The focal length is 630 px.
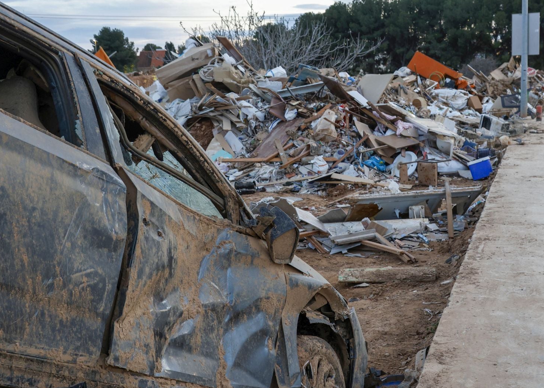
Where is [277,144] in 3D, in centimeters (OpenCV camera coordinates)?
(14, -124, 1593)

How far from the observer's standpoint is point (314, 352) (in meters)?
3.49

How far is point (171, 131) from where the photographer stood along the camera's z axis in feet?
9.74

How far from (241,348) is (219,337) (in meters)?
0.18

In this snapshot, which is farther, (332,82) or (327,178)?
(332,82)

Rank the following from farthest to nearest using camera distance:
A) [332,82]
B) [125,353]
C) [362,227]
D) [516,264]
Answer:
[332,82] → [362,227] → [516,264] → [125,353]

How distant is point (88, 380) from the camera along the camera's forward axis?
214cm

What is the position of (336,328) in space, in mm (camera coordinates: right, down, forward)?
(405, 840, 3886)

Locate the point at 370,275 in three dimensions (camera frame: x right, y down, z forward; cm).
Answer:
(124, 103, 789)

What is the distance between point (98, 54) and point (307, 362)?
49.3ft

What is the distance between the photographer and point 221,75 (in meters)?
18.6

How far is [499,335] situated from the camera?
4.39m

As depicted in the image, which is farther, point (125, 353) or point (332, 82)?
point (332, 82)

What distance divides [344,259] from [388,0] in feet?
188

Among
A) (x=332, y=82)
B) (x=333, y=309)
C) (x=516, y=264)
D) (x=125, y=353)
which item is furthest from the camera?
(x=332, y=82)

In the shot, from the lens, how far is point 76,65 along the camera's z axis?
2496mm

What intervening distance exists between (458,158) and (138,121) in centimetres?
1308

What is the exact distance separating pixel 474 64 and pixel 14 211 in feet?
173

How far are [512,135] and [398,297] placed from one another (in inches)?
503

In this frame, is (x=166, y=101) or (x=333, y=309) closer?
(x=333, y=309)

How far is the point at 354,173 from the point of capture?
46.8 ft

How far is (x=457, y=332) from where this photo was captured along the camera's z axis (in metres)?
4.48

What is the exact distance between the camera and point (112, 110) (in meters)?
2.77
